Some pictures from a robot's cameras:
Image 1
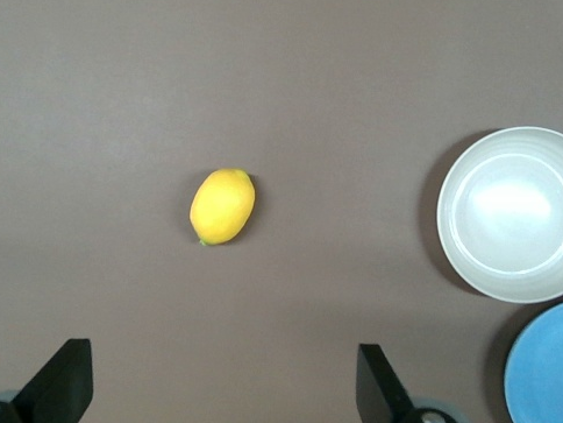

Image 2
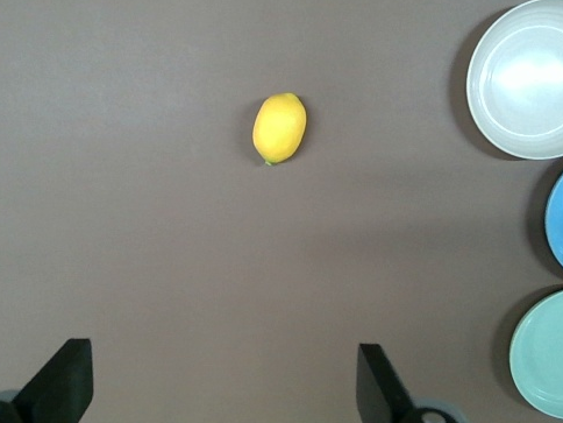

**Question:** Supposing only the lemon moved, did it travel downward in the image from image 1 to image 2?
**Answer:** No.

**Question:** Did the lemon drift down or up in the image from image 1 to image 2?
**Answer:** Up.

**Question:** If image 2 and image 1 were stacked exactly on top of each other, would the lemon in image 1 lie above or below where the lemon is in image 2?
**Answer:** Below.

